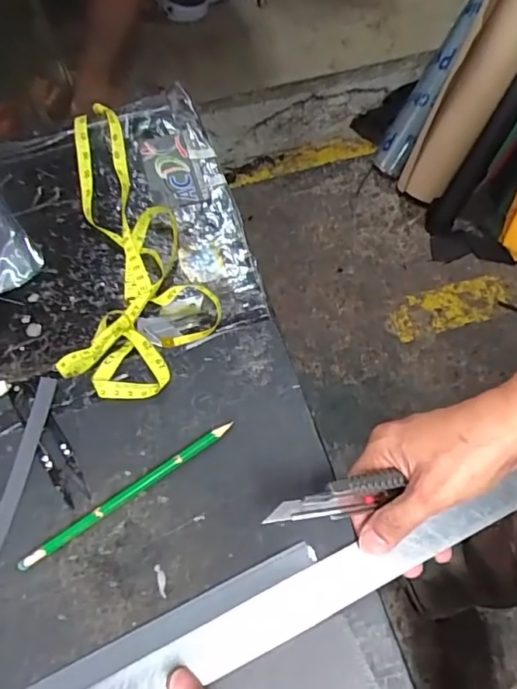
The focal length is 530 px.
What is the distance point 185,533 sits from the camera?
0.36 metres

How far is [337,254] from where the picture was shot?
5.192 feet

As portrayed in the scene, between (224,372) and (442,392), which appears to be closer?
(224,372)

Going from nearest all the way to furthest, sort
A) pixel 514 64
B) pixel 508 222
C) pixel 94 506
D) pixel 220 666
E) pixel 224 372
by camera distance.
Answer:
pixel 220 666 → pixel 94 506 → pixel 224 372 → pixel 514 64 → pixel 508 222

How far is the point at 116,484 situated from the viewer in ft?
1.23

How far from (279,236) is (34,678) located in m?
1.42

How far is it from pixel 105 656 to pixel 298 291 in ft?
4.11

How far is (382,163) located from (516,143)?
1.239ft

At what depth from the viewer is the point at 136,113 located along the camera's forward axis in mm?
568

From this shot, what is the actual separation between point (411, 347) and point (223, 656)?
1196 mm

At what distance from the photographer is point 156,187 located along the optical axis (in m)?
0.52

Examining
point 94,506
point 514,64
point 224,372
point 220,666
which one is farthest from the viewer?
point 514,64

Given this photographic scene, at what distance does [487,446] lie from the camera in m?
0.32

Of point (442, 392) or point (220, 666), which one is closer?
point (220, 666)

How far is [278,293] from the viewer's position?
1.53m

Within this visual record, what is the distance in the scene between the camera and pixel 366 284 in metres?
1.51

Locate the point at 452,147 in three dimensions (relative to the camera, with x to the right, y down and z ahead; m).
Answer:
(0.538, -0.546, 1.459)

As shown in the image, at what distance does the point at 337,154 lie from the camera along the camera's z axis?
5.757 feet

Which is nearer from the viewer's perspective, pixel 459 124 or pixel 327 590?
pixel 327 590

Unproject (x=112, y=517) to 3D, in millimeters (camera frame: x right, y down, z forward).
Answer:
(-101, 119, 361)

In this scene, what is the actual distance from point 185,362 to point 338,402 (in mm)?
971

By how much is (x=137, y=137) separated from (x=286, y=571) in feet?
1.47

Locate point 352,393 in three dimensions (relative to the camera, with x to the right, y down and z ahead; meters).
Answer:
(0.241, 0.127, 1.353)
